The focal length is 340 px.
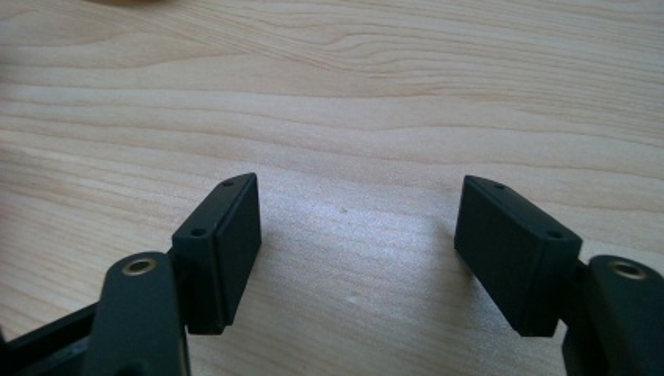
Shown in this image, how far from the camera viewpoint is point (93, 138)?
0.123m

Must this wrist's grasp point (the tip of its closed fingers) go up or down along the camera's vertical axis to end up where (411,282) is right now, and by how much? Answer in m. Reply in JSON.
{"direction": "down", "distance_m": 0.021}

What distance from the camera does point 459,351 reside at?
3.49 inches

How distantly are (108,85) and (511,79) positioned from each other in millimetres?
163

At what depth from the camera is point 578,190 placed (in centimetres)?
11.3

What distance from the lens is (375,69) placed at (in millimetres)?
141

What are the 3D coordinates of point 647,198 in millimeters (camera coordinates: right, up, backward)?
(105, -3, -112)

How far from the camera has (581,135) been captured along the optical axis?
12.5 cm

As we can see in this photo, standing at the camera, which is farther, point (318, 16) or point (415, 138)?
point (318, 16)

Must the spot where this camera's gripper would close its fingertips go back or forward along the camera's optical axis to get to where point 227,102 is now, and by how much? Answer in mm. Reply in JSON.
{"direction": "forward", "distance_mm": 19}

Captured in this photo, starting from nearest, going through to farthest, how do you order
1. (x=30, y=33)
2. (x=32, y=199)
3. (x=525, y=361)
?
1. (x=525, y=361)
2. (x=32, y=199)
3. (x=30, y=33)

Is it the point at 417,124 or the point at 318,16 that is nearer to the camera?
the point at 417,124

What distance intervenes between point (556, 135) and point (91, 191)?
16.4 cm

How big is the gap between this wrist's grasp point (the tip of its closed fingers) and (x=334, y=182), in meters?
0.012

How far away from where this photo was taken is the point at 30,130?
125mm

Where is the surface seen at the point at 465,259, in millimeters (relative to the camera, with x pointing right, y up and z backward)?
(38, -20, -96)

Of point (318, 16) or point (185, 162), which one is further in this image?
point (318, 16)

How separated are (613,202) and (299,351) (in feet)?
0.361

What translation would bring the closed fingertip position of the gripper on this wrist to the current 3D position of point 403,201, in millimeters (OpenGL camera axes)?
(14, 2, 2)

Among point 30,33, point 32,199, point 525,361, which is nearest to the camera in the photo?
point 525,361

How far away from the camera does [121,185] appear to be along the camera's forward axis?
11.3 centimetres

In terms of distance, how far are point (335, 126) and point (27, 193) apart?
0.348ft

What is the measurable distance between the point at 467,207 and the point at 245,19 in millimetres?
132

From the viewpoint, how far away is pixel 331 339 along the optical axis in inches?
3.55

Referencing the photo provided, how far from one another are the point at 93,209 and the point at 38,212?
1.7cm

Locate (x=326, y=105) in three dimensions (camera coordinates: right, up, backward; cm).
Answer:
(-0.2, 3.1, -13.1)

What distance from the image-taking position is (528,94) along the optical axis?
134mm
